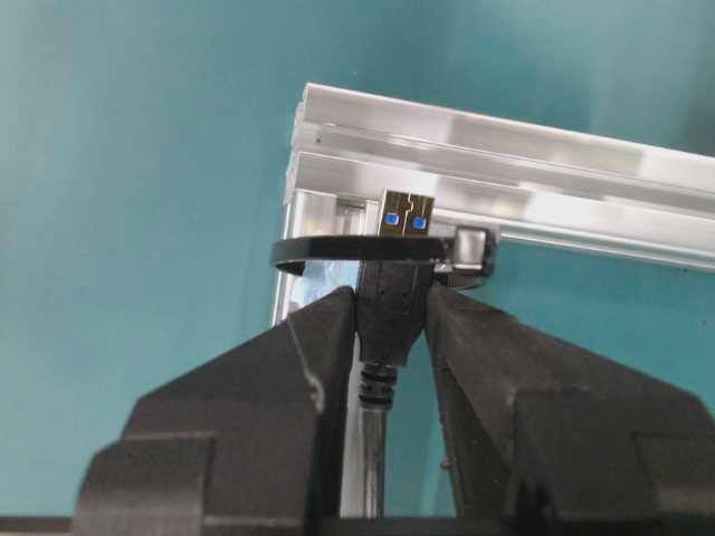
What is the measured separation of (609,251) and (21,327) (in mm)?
174

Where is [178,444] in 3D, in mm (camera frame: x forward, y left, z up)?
(72, 17, -17)

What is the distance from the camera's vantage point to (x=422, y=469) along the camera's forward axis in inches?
8.66

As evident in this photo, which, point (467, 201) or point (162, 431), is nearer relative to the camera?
point (162, 431)

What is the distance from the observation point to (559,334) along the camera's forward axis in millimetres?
232

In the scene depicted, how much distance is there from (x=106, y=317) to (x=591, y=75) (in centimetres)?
17.4

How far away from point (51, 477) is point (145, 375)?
3.7 cm

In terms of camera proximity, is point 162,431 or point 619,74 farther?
point 619,74

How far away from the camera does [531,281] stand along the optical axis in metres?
0.231

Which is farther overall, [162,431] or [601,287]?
[601,287]

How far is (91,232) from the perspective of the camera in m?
0.207

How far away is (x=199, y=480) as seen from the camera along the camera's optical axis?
68 millimetres

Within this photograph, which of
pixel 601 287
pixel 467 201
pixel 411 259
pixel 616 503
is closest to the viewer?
pixel 616 503

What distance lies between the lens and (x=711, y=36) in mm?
254

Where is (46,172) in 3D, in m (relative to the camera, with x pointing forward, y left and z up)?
(0.206, 0.087, 0.030)

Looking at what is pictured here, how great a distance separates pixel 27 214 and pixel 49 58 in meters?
0.046

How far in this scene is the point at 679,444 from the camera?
0.239 feet

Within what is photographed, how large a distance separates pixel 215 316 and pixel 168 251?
23mm

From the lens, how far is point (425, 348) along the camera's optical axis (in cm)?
22.2

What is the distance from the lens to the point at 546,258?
0.763 feet

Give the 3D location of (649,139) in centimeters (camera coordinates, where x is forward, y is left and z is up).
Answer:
(24.6, -10.1, 4.7)

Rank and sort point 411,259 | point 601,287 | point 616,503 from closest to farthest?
point 616,503 < point 411,259 < point 601,287

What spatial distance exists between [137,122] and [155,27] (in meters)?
0.029
